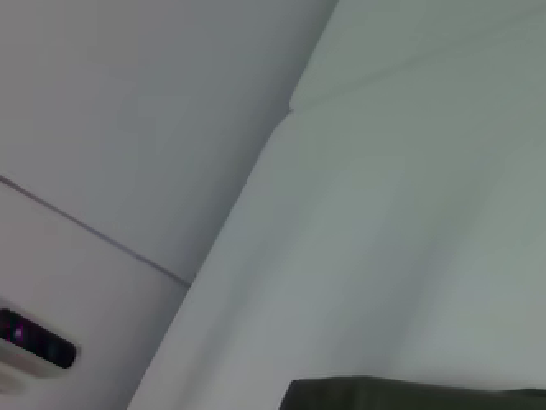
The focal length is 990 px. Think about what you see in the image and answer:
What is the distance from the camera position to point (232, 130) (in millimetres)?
1101

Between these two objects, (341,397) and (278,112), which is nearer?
(341,397)

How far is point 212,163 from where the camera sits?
1.091 meters

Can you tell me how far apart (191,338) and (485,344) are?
1.514 ft

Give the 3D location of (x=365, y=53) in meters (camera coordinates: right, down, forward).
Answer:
(0.088, -0.145, 0.942)

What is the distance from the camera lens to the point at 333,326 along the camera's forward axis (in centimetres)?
69.6

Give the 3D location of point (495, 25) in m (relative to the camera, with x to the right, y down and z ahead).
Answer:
(0.165, -0.133, 0.725)

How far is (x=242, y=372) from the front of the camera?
79.2 centimetres

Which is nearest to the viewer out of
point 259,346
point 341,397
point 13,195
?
point 341,397

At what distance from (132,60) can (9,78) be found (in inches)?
4.93

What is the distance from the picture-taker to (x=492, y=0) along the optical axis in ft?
2.477

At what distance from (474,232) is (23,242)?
550 mm

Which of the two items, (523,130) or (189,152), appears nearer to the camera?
(523,130)

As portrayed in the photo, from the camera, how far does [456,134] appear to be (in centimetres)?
68.6

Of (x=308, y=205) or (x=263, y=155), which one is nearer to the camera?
(x=308, y=205)

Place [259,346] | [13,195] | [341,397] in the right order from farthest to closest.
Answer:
[13,195] > [259,346] > [341,397]

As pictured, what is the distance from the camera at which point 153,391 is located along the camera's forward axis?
96.2 cm

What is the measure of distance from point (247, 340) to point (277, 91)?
387 millimetres

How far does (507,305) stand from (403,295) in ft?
0.365

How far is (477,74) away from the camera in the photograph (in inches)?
27.78

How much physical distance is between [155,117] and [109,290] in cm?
18.5

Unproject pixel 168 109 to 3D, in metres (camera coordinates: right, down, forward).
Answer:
(-0.111, -0.102, 1.073)

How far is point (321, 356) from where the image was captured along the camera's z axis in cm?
68.6
